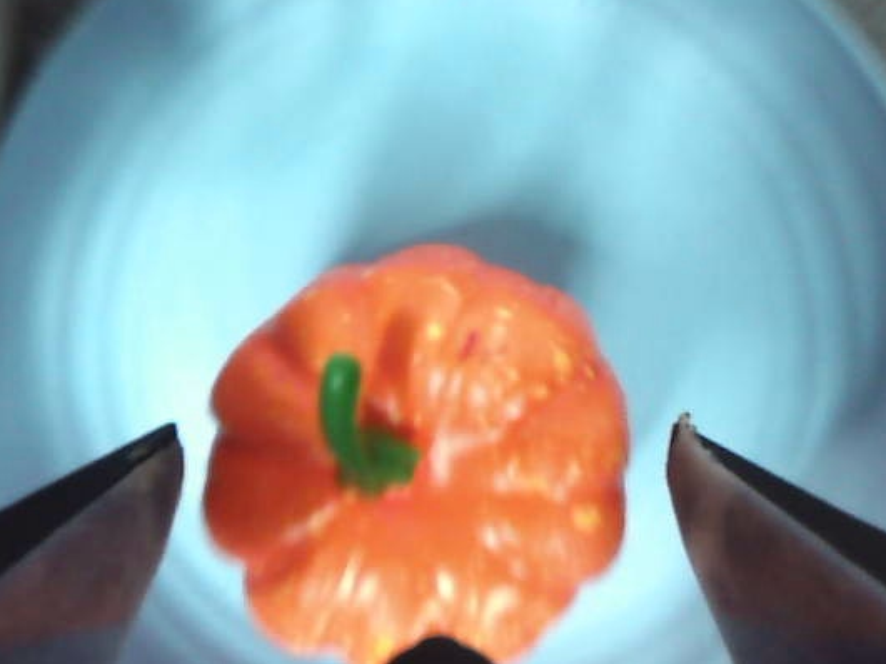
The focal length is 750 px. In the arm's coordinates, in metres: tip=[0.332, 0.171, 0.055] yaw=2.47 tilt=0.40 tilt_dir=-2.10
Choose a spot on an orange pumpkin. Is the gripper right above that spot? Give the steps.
Orange pumpkin: pixel (441, 496)
Spot straight below the gripper: (426, 443)
Error right in the picture: about 0.003 m
Error up in the picture: about -0.007 m
Picture right, in the arm's axes = (cos(yaw), sin(yaw)) = (cos(2.47), sin(2.47)) = (-0.783, 0.622)
Picture up, in the arm's axes = (-sin(yaw), cos(yaw)) = (-0.622, -0.783)
Move = error right * picture right + error up * picture up = 0.003 * (-0.783, 0.622) + (-0.007) * (-0.622, -0.783) = (0.002, 0.007) m
Goal = tip + move = (0.332, 0.171) + (0.002, 0.007) = (0.334, 0.178) m
Distance to move = sqrt(0.002^2 + 0.007^2) = 0.007 m
Lined up (within 0.02 m)? 0.007 < 0.02, so yes
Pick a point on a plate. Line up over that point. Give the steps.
Plate: pixel (598, 92)
Spot straight below the gripper: (426, 443)
Error right in the picture: about 0.035 m
Error up in the picture: about 0.073 m
Picture right, in the arm's axes = (cos(yaw), sin(yaw)) = (cos(2.47), sin(2.47)) = (-0.783, 0.622)
Picture up, in the arm's axes = (-sin(yaw), cos(yaw)) = (-0.622, -0.783)
Move = error right * picture right + error up * picture up = 0.035 * (-0.783, 0.622) + 0.073 * (-0.622, -0.783) = (-0.073, -0.035) m
Goal = tip + move = (0.332, 0.171) + (-0.073, -0.035) = (0.259, 0.136) m
Distance to move = sqrt((-0.073)^2 + (-0.035)^2) = 0.081 m
Lined up before moving (within 0.02 m)? 0.081 >= 0.02, so no
